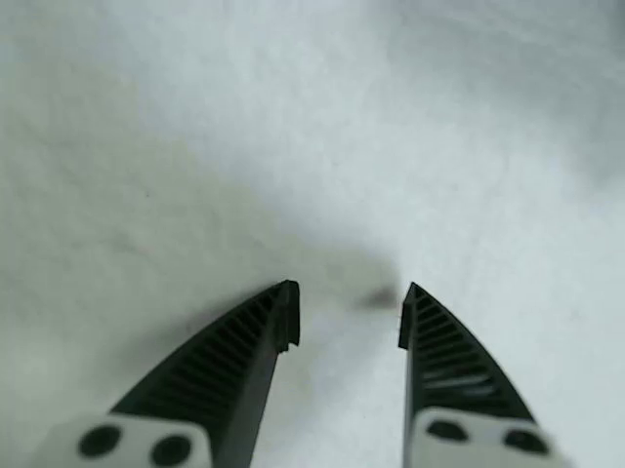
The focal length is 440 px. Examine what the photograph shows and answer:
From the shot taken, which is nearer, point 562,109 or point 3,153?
point 3,153

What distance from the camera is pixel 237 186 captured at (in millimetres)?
119

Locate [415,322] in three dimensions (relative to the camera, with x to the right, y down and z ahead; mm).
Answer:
(23, 22, 108)

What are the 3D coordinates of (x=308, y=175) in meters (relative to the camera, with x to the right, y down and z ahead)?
(-0.004, -0.016, 0.121)

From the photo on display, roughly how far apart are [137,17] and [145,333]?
82mm

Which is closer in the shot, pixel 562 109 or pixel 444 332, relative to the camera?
pixel 444 332

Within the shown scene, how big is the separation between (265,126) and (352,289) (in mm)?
51

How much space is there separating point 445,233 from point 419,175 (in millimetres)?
19

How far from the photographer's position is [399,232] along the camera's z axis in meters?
0.127

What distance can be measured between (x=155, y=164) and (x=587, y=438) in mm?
158

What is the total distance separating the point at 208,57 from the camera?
0.114 m

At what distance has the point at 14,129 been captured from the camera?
10.8 centimetres

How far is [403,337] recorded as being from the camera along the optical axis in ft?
0.382

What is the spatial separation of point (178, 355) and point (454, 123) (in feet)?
0.314

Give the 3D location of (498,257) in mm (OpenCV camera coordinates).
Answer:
(53, 7, 133)

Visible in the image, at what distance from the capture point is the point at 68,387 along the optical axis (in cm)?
11.6

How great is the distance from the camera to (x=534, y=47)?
0.421 feet

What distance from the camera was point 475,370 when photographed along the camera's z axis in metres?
0.093

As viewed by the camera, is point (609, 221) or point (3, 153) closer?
point (3, 153)

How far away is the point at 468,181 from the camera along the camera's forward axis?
0.423 feet

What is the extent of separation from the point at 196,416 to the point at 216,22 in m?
0.094
